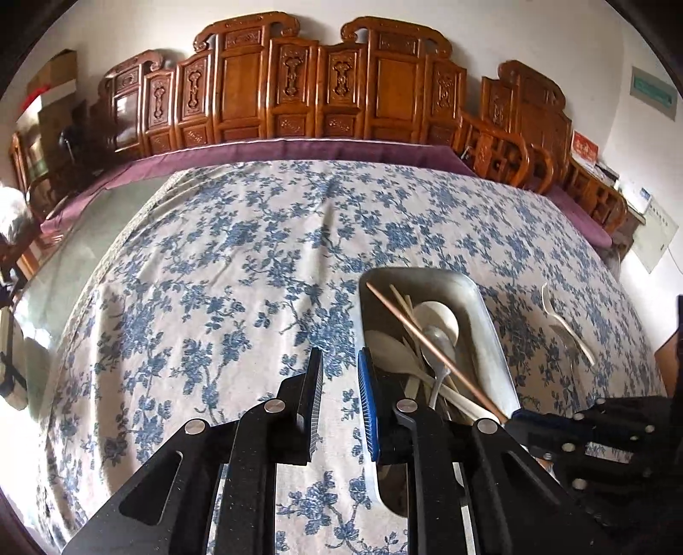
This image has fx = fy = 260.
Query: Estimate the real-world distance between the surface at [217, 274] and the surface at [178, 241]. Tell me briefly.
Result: They're about 11.4cm apart.
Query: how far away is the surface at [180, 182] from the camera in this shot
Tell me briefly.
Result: 46.6cm or so.
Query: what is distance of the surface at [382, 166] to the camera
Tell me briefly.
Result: Looks like 54.5cm.
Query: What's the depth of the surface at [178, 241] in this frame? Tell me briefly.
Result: The depth is 33.7cm.
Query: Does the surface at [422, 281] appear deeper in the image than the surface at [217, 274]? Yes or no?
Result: No.
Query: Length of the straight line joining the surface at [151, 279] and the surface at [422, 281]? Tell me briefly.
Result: They're about 33.4cm apart.
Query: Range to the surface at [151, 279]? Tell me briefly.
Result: 28.3cm, roughly.
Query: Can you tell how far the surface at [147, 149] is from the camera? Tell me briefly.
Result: 95.2cm from the camera.
